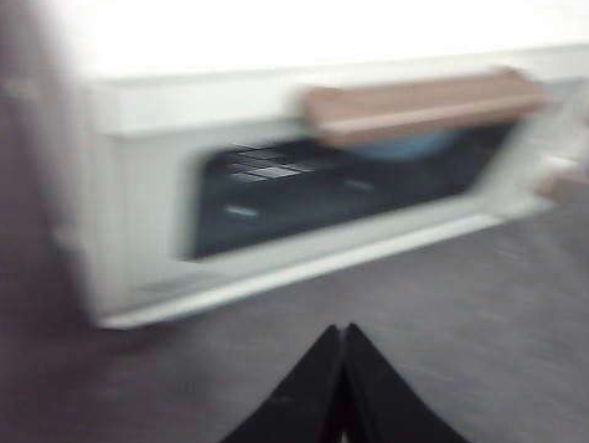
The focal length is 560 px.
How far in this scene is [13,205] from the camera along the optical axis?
0.393 metres

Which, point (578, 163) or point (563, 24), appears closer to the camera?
point (563, 24)

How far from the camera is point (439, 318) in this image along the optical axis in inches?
16.43

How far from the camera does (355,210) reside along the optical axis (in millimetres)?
351

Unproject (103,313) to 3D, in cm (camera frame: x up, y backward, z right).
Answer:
(-4.9, -31.8, -10.3)

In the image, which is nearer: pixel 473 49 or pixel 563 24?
pixel 473 49

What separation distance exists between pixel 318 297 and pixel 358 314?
32 millimetres

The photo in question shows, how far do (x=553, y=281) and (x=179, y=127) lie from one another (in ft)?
1.227

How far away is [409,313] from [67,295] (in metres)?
0.231

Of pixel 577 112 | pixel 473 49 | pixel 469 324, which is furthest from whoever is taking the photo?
pixel 469 324

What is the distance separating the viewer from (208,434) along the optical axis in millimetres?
329

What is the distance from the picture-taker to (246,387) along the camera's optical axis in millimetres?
352

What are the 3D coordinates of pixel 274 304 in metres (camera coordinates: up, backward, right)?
(-0.057, -0.392, -0.013)

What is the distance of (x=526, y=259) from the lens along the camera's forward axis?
0.477 meters

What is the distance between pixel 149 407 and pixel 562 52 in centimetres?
30.1

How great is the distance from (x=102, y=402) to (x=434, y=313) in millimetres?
232

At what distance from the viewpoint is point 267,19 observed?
231mm

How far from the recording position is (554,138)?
384 millimetres

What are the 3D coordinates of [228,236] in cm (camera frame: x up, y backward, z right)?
(-0.8, -30.9, -3.5)

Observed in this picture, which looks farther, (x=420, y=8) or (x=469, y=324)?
(x=469, y=324)

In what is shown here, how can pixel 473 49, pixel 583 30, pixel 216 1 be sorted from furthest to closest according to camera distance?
pixel 583 30
pixel 473 49
pixel 216 1

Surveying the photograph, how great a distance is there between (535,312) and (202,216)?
0.974 ft

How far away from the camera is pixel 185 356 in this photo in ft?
1.165
